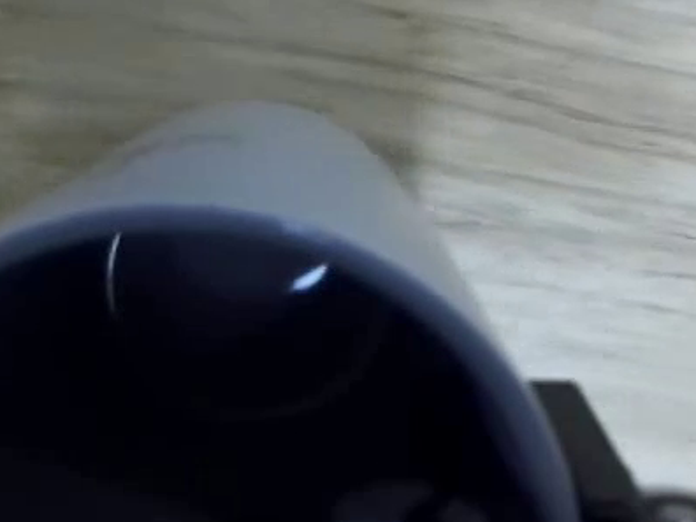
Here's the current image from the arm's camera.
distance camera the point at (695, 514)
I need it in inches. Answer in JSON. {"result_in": 5.1}
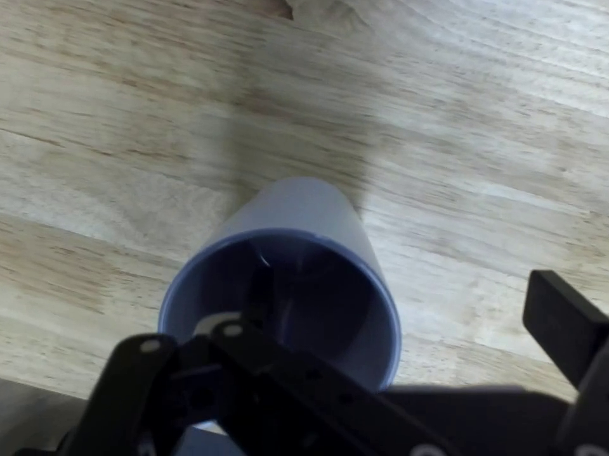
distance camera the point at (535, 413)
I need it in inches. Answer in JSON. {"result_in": 3.5}
